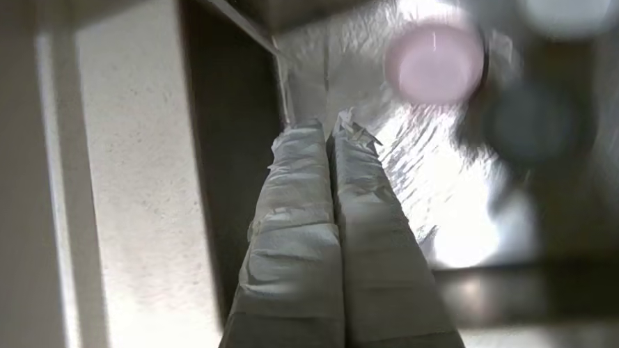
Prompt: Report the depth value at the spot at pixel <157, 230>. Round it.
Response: 49 centimeters

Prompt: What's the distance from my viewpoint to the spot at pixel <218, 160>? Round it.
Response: 51 centimeters

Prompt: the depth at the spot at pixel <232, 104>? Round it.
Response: 56 centimeters

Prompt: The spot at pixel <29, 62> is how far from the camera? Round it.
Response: 49 centimeters

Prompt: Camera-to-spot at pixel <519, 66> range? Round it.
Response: 57 centimeters

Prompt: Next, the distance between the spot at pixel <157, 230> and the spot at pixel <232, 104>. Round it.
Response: 18 centimeters

